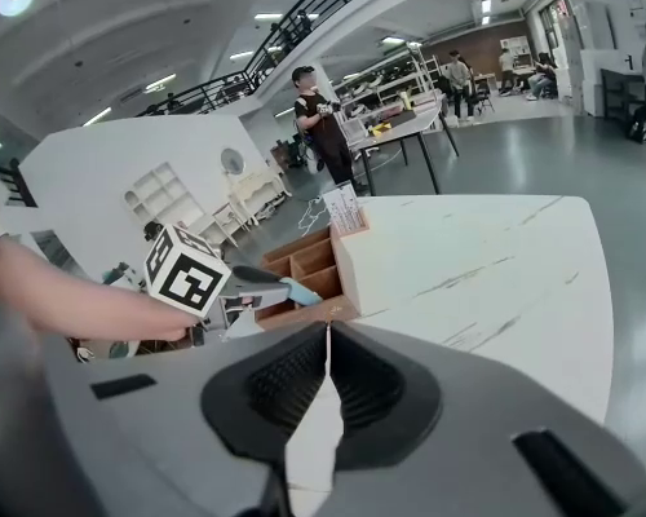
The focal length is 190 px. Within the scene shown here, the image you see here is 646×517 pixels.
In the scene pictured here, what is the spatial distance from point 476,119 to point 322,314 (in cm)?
459.0

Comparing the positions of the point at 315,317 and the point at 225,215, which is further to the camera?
the point at 225,215

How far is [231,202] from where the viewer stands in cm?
338.2

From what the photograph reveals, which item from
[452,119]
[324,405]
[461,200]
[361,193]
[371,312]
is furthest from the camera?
[452,119]

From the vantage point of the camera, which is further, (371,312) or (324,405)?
(371,312)

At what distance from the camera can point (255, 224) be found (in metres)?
3.665

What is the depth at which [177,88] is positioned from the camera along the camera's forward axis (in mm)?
3997

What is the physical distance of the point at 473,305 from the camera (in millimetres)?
256

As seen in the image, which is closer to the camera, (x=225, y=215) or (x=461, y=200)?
(x=461, y=200)

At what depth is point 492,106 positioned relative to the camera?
2.536m

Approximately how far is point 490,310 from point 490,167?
224.2cm

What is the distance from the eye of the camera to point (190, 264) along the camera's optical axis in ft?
0.587

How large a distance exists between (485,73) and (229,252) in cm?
657.6

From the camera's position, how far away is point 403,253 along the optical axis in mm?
405

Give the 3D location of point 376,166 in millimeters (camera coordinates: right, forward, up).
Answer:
(872, 2865, 1490)

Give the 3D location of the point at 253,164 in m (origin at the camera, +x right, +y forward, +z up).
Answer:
(-1.438, 3.586, 1.875)

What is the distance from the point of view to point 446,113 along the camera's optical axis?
3156 millimetres

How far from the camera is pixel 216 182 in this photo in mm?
3178

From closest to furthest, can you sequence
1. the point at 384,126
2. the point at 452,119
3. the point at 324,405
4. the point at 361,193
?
the point at 324,405 < the point at 384,126 < the point at 361,193 < the point at 452,119

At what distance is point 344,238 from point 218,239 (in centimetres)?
340.0

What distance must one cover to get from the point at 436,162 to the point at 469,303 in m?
2.601

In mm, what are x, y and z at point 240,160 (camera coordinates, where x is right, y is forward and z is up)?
(-1643, 3390, 1872)

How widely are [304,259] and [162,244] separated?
0.866ft
